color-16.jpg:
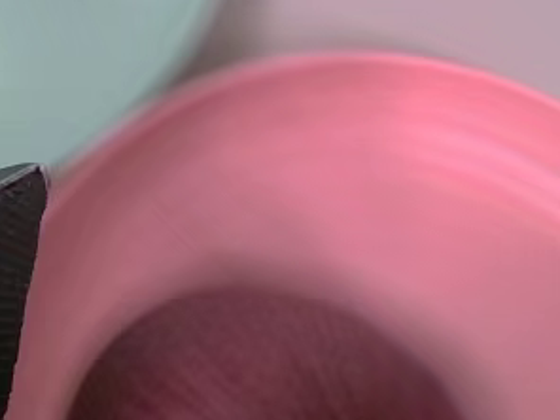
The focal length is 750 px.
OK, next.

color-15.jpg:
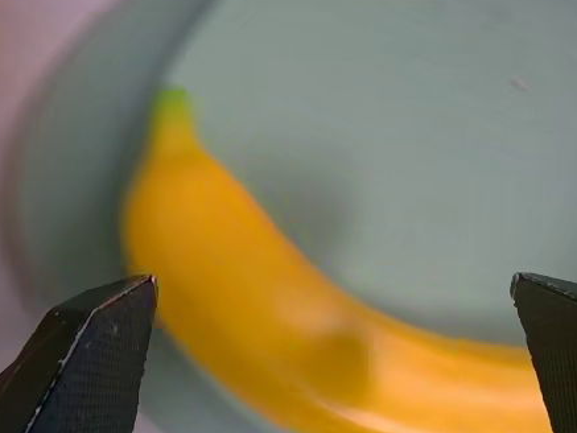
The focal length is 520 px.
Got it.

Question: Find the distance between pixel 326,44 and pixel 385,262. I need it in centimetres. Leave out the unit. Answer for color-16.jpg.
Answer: 6.9

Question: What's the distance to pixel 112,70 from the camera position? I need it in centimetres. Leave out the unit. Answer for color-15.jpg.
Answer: 15.7

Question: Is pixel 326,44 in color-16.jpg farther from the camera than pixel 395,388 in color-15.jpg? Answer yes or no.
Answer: Yes

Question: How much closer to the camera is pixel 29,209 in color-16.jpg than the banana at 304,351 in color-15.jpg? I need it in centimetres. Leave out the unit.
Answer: 2.1

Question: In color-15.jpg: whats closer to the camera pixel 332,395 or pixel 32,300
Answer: pixel 332,395

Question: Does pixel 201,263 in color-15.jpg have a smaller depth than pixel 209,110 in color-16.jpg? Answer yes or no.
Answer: Yes

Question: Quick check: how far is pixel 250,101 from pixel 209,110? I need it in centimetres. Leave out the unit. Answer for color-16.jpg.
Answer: 1.2

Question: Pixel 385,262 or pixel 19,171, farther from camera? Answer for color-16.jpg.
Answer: pixel 385,262

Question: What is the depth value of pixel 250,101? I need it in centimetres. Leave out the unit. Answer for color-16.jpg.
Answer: 17.9

